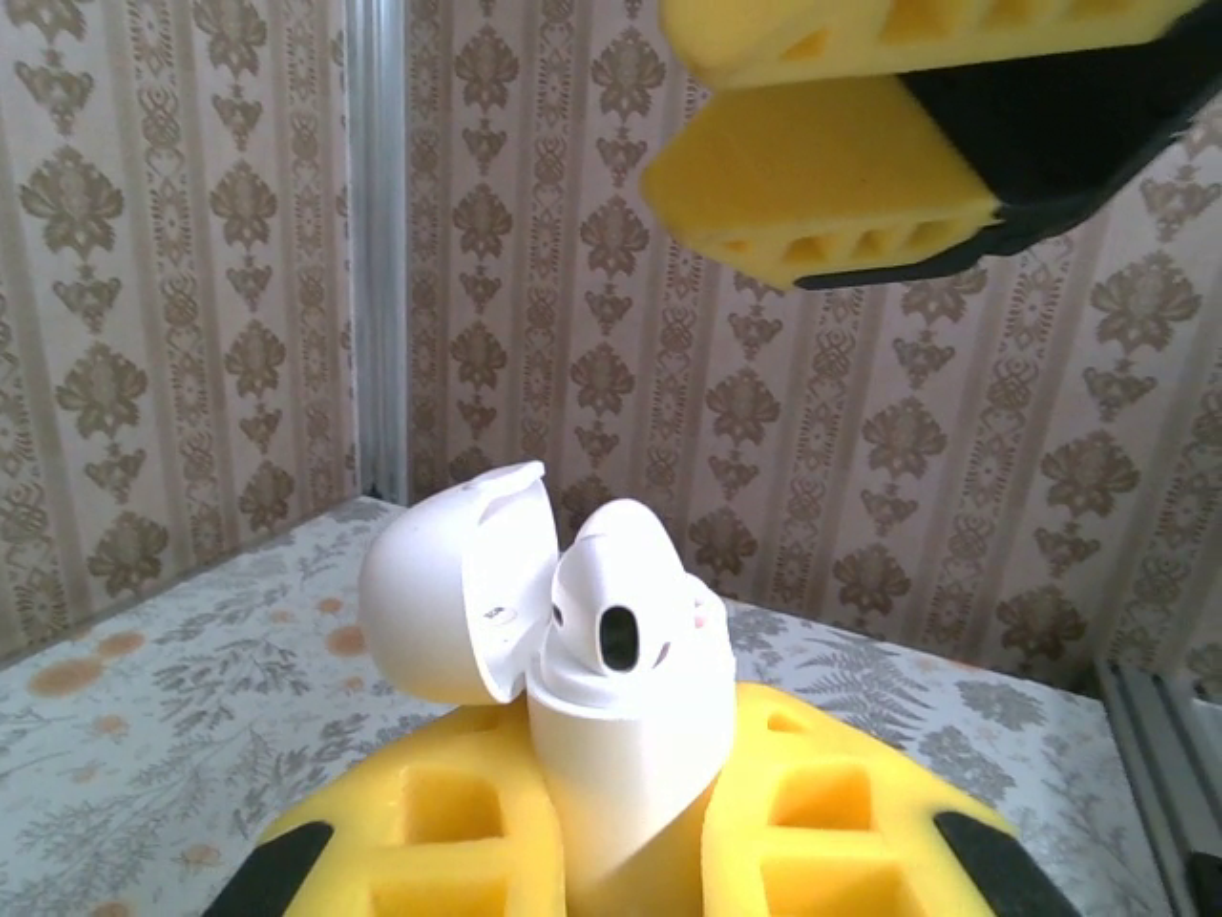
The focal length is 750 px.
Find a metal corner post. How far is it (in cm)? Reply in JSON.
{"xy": [379, 125], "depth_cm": 72.0}
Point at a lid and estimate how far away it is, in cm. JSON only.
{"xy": [455, 577], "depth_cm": 6.5}
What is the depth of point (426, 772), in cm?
6.9
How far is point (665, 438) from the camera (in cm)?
71.7
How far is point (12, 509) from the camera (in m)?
0.514
